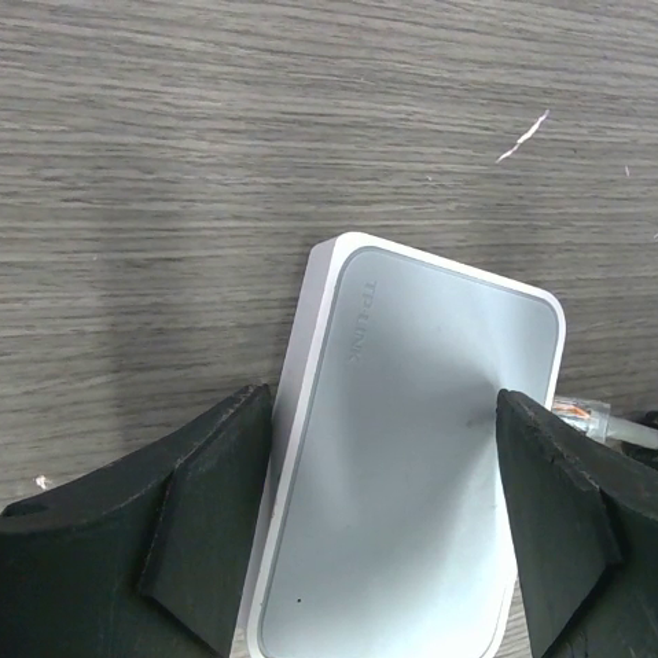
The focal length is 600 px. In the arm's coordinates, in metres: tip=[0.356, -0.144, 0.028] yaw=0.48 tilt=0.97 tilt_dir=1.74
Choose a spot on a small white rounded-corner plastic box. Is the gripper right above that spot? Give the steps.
Small white rounded-corner plastic box: pixel (381, 577)
Where the gripper would land: (381, 404)
Offset right in the image ≈ -0.003 m
Offset up in the image ≈ -0.040 m
Image right, in the arm's axes = (cos(yaw), sin(yaw)) = (cos(0.48), sin(0.48)) = (0.887, 0.462)
Image up, in the arm's axes = (-sin(yaw), cos(yaw)) = (-0.462, 0.887)
Move = offset right · image right + offset up · image up = -0.003 · (0.887, 0.462) + (-0.040) · (-0.462, 0.887) = (0.016, -0.037) m
Goal = tip + move = (0.356, -0.144) + (0.016, -0.037) = (0.372, -0.181) m
Length of the move = √(0.016² + (-0.037)²) = 0.040 m
Lined up (within 0.02 m)? 0.040 ≥ 0.02, so no
